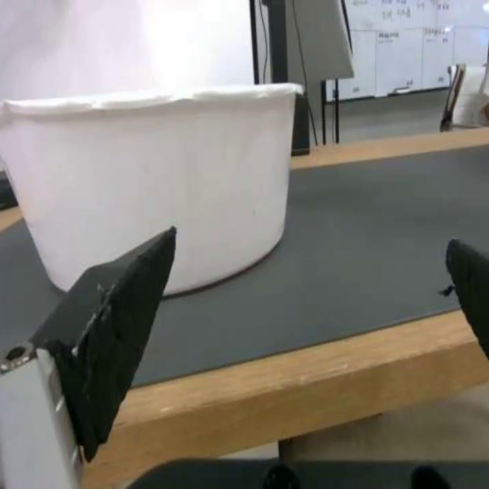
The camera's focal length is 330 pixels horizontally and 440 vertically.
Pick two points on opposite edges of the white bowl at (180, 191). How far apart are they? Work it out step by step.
Actual span ≈ 18.4 cm
Edges: (18, 201), (287, 185)
Apparent span = √((287 − 18)² + (201 − 185)²) = 269 px
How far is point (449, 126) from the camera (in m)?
2.18
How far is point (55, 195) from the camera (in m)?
0.20
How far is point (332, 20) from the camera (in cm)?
164.7
